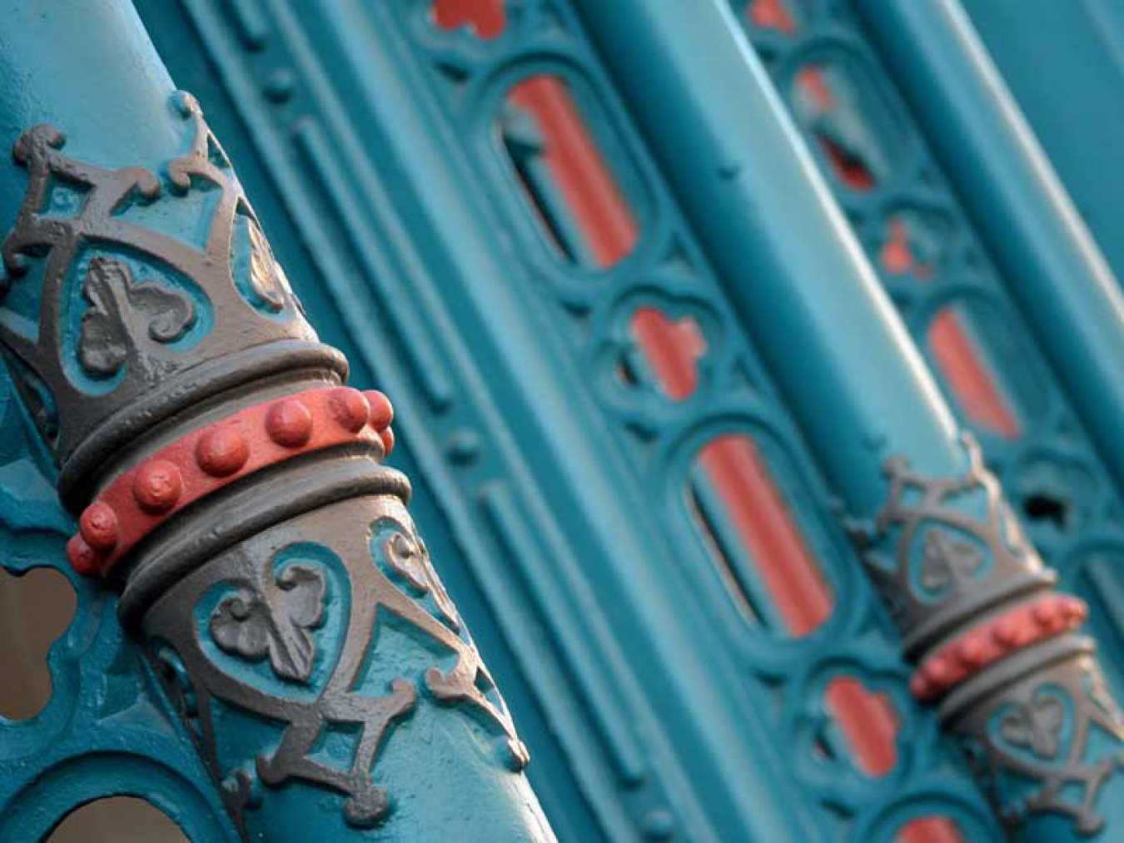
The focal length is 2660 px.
the cluster of red beads seen at (221, 465) longest dimension	14.5cm
